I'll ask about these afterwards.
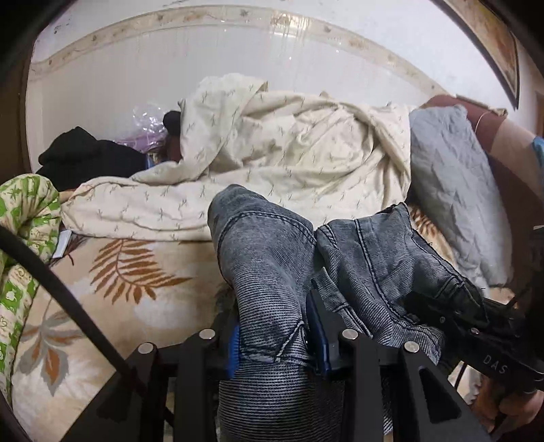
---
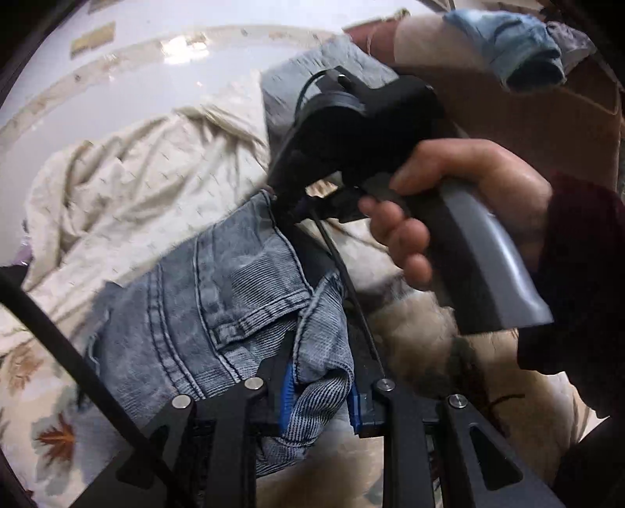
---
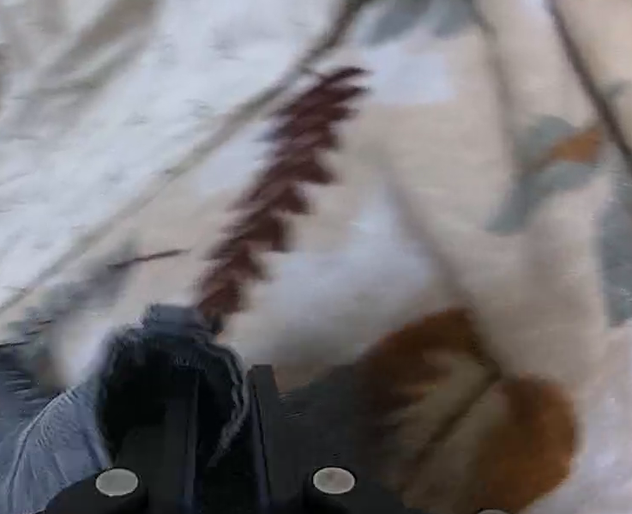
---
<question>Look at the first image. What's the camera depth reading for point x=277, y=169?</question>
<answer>0.425 metres.</answer>
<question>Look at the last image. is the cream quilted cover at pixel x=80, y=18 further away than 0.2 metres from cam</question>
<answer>Yep.</answer>
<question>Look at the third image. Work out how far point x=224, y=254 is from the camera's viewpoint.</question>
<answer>0.281 metres.</answer>
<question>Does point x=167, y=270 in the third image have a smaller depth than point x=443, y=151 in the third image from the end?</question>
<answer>Yep.</answer>
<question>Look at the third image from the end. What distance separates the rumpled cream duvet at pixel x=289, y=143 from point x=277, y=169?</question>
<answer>0.075 metres.</answer>
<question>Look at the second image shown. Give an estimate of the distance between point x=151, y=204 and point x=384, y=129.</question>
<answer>0.464 metres.</answer>
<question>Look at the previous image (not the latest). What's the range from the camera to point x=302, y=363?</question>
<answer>0.093 metres.</answer>
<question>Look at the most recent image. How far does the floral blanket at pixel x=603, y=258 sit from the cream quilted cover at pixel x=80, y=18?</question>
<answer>0.396 metres.</answer>
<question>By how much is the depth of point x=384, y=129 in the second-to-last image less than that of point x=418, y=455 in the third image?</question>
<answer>0.088 metres.</answer>
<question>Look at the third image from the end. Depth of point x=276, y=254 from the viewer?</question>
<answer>0.135 metres.</answer>
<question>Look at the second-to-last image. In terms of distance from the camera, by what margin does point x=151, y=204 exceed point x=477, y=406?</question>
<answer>0.242 metres.</answer>
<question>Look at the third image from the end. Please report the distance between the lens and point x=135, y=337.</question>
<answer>0.177 metres.</answer>
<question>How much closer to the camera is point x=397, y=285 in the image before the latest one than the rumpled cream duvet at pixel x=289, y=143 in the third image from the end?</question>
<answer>0.210 metres.</answer>
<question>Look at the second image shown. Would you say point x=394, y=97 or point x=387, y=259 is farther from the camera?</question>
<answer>Point x=387, y=259.</answer>
